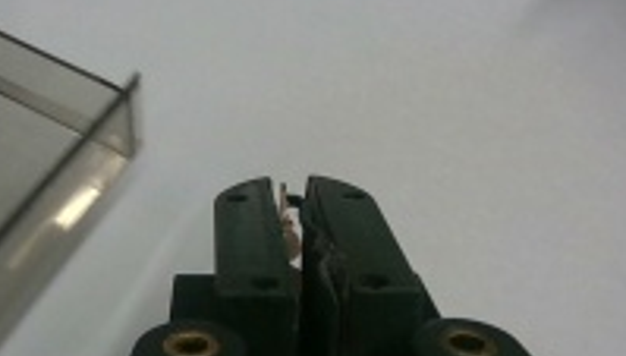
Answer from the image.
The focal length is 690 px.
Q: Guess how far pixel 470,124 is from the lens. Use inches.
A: 10.4 in
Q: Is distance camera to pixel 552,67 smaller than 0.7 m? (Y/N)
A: Y
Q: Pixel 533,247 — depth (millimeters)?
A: 234 mm
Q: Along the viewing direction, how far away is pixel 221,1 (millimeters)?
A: 295 mm
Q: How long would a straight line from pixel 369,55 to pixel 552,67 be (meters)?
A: 0.072 m
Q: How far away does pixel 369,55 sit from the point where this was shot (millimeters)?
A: 283 mm
